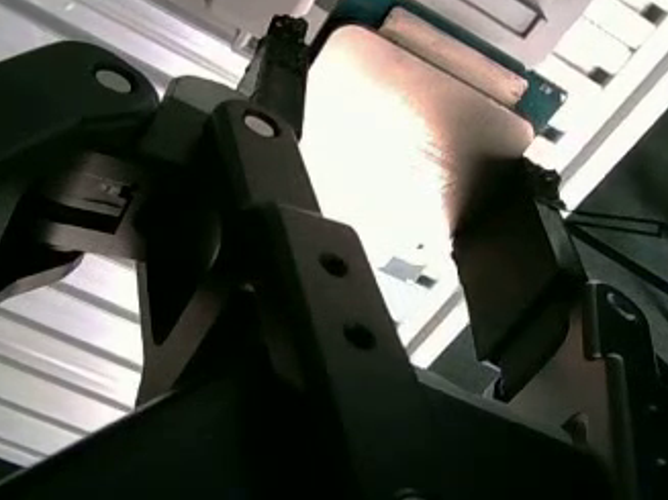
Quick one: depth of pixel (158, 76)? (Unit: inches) The distance from the camera to pixel (158, 76) comes out to 16.3 in.
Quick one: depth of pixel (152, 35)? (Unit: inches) The distance from the camera to pixel (152, 35) comes out to 15.8 in.
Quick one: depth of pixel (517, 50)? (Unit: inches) The distance from the camera to pixel (517, 50) comes out to 15.5 in.
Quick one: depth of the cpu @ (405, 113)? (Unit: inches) The distance from the camera to the cpu @ (405, 113) comes out to 5.5 in.
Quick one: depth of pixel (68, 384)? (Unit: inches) The distance from the camera to pixel (68, 384) comes out to 21.8 in.
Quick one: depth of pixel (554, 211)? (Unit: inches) The distance from the camera to pixel (554, 211) comes out to 5.5 in.
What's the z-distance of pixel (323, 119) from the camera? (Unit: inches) The camera is separated from pixel (323, 119) by 5.5 in.
